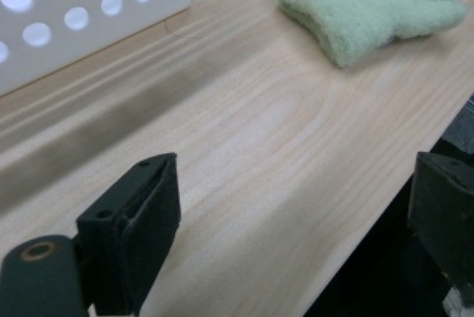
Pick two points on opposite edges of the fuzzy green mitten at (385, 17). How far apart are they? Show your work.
Real size ≈ 9.9 cm
Endpoints: (290, 17), (464, 17)
Apparent size = 464 - 290 = 174 px
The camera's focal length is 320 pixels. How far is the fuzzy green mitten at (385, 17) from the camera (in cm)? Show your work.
Distance from the camera = focal length × real size / apparent size = 320 × 9.9 / 174 = 18.2 cm
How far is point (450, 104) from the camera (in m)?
0.173
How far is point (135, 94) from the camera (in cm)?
13.7
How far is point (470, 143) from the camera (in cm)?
113.9
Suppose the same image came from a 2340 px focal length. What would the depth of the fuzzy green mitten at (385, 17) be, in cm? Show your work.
Distance from the camera = focal length × real size / apparent size = 2340 × 9.9 / 174 = 133.1 cm
